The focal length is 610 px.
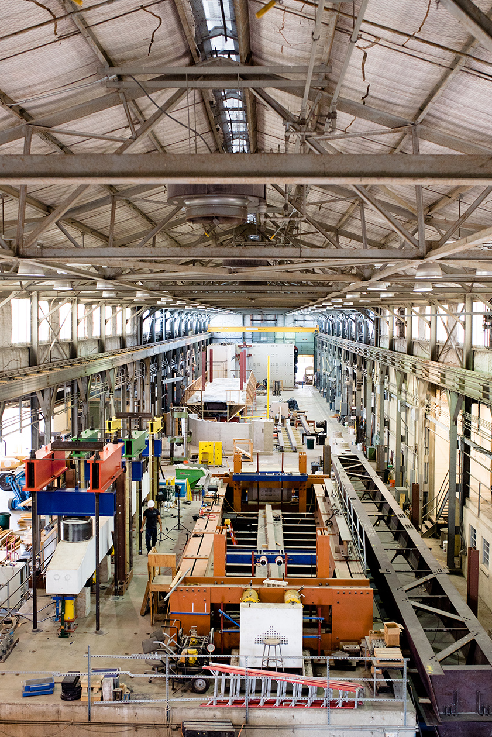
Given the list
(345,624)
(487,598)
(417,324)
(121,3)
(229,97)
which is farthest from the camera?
(417,324)

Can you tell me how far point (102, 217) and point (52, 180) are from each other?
8124 millimetres

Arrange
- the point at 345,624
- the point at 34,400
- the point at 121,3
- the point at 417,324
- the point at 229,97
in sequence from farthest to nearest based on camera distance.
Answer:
the point at 417,324 > the point at 34,400 > the point at 345,624 > the point at 229,97 > the point at 121,3

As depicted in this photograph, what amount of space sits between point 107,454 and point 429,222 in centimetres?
736

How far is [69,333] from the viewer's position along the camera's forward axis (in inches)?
837

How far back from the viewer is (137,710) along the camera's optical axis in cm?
882

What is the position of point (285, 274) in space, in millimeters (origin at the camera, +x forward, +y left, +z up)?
(16072, -1033, 2479)

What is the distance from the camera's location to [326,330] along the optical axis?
186 ft

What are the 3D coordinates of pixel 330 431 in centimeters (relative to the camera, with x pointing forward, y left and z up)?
(3630, -504, -378)

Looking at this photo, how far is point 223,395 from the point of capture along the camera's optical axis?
3563 centimetres

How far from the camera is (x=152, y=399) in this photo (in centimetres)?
3595

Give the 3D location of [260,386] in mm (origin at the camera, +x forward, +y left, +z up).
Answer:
(54798, -1309, -1655)

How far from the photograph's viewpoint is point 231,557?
12932mm

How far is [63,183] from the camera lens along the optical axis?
14.7 feet

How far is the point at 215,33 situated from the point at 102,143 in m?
2.53

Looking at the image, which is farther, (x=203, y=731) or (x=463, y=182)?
(x=203, y=731)

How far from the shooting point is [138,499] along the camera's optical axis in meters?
16.4

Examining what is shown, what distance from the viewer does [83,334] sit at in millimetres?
23102

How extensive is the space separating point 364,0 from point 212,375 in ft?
140

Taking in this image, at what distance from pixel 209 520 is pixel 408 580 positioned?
179 inches

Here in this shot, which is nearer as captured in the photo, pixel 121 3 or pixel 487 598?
pixel 121 3

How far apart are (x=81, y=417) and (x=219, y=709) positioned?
16.1m

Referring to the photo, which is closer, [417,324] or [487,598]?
[487,598]
